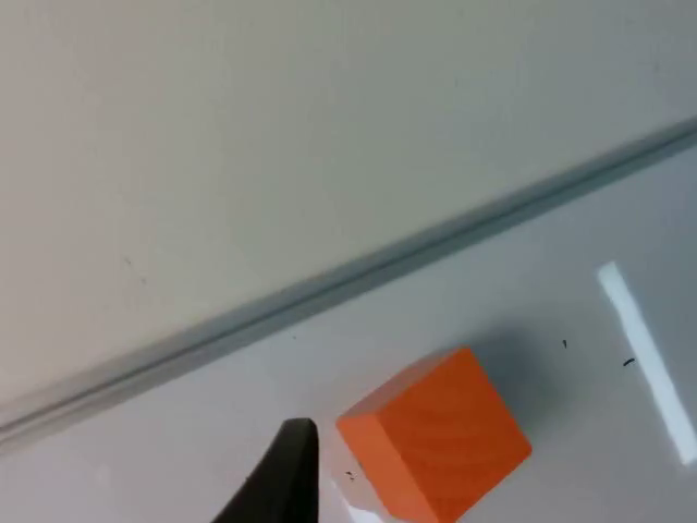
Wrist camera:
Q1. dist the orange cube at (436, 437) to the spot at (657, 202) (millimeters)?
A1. 230 mm

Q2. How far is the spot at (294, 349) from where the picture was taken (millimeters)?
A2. 298 mm

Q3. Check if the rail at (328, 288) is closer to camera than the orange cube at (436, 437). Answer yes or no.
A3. No

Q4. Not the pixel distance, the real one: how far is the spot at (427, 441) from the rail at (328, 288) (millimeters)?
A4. 93 mm

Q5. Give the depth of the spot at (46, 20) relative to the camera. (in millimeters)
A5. 309 mm

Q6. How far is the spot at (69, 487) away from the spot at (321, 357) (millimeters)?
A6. 112 mm

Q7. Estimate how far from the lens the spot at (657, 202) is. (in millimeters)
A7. 392 mm

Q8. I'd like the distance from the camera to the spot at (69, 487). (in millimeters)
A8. 255 mm

